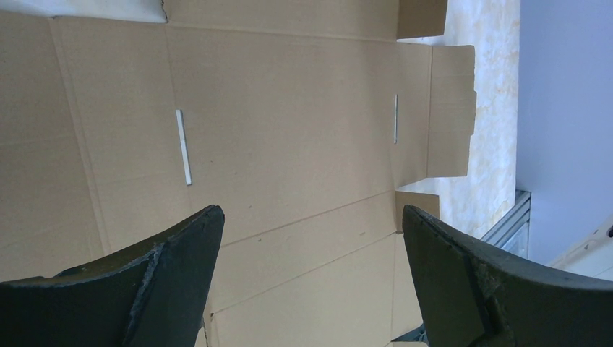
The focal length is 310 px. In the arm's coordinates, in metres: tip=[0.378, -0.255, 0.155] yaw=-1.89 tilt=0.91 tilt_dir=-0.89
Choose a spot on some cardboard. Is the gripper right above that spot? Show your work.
Cardboard: at (286, 75)
Spot straight below the gripper: (216, 177)
Offset right in the picture ≈ 0.066 m
Offset up in the picture ≈ 0.089 m
Picture right, in the arm's axes = (cos(yaw), sin(yaw)) = (cos(-1.89), sin(-1.89)) = (-0.314, -0.949)
Picture up, in the arm's axes = (-sin(yaw), cos(yaw)) = (0.949, -0.314)
Move = offset right · picture right + offset up · picture up = 0.066 · (-0.314, -0.949) + 0.089 · (0.949, -0.314) = (0.064, -0.091) m
Goal = tip + move = (0.378, -0.255) + (0.064, -0.091) = (0.442, -0.346) m
Distance to move = √(0.064² + (-0.091)²) = 0.111 m
Lined up (within 0.02 m)? 0.111 ≥ 0.02, so no
